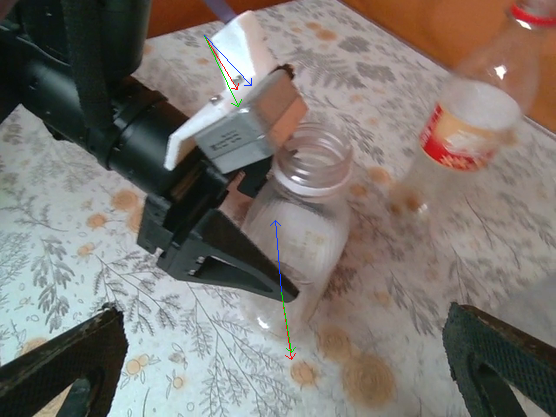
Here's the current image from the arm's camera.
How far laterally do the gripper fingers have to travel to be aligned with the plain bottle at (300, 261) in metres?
right 0.010m
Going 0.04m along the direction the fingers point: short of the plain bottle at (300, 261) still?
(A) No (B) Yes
(B)
